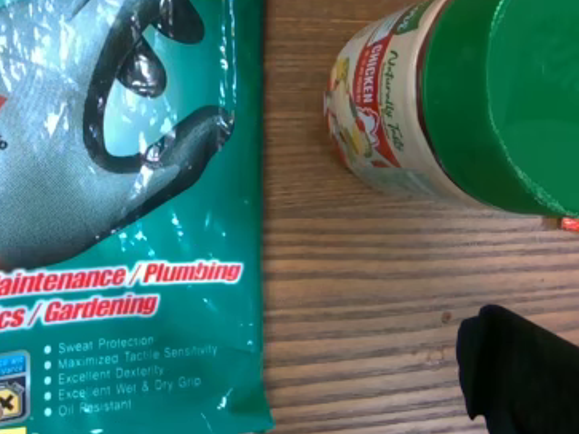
If the gripper moves right, does it get farther from the green-lidded jar?
No
Does the gripper overshoot the green-lidded jar with its fingertips when it advances 20mm in its pointing direction?
No
up or down in the image to move the gripper away from the green-lidded jar?
down
